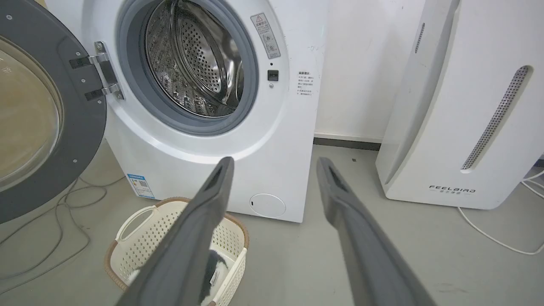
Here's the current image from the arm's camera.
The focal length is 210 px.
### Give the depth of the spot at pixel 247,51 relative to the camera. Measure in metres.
About 0.415 metres

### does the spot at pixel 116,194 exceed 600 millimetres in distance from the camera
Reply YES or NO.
YES

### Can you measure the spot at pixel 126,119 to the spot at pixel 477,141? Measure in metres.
About 0.974 metres

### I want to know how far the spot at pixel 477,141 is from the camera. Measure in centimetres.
About 55.1 centimetres

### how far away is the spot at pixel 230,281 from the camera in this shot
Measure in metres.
About 0.412 metres

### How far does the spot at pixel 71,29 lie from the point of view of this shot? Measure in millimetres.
About 444 millimetres

